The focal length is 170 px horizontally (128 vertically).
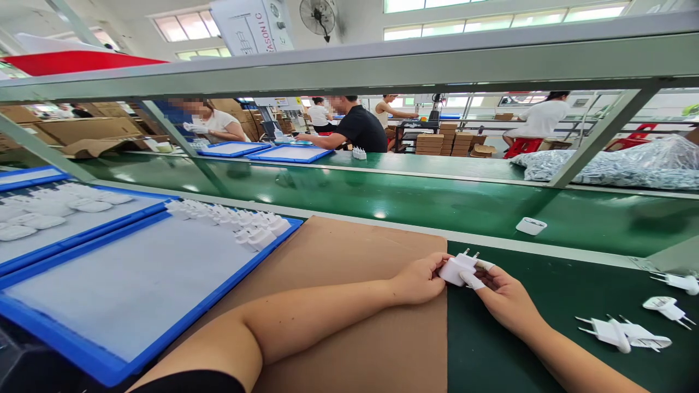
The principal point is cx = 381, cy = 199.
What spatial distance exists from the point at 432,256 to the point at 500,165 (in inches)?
34.70

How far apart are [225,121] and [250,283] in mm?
1841

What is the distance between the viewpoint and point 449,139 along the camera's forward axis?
8.674ft

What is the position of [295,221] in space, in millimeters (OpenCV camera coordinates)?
(-230, 79, 455)

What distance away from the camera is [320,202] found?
1978 millimetres

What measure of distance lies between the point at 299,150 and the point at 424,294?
129.7 cm

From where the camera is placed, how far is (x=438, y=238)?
16.74 inches

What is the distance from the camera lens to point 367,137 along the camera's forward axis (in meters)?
1.05

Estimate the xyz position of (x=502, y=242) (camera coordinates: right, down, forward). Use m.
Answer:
(0.292, 0.138, 0.410)

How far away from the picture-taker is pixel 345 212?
1.91 metres

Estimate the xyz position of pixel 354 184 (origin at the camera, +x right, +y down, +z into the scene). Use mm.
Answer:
(-246, -177, 1577)

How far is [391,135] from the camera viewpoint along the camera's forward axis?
9.649 feet

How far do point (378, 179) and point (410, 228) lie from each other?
1027 millimetres

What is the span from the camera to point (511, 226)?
0.56 metres

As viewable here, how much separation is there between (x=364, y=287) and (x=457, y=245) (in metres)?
0.25

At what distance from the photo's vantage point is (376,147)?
1113 millimetres

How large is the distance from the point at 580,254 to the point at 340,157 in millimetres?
1135

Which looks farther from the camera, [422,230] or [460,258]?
[422,230]

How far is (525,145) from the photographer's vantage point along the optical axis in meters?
2.75
